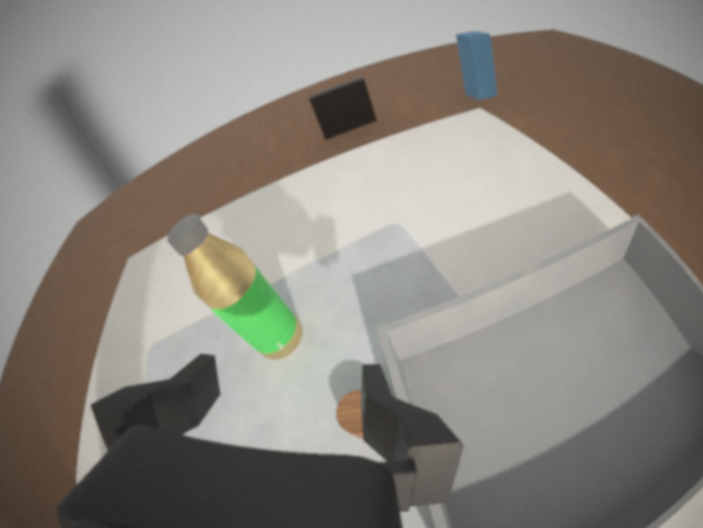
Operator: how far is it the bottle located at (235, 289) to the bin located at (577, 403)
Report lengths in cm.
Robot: 27.6 cm
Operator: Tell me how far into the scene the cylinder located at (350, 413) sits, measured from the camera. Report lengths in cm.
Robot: 21.8 cm
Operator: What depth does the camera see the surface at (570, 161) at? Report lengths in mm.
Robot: 1334 mm
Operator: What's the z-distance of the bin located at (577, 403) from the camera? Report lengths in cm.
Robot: 17.9 cm
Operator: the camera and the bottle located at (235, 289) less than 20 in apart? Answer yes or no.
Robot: yes
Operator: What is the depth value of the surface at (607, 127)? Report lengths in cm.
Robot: 143.3 cm
